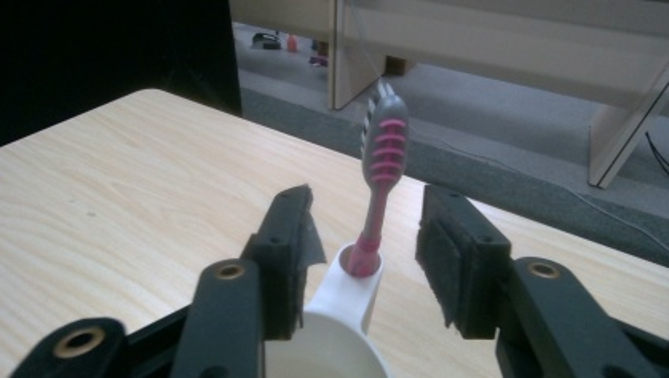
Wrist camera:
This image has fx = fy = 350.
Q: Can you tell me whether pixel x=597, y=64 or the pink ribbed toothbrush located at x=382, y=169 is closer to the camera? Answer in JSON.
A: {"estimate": "pink ribbed toothbrush located at x=382, y=169"}
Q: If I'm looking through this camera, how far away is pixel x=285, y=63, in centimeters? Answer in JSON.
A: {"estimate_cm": 218.2}
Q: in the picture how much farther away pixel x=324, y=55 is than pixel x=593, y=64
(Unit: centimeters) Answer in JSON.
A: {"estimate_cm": 105.6}
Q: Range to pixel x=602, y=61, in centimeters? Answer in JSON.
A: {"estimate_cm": 108.1}
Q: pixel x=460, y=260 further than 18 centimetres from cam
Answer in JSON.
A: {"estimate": false}
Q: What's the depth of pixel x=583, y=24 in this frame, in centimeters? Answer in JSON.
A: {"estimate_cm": 105.1}
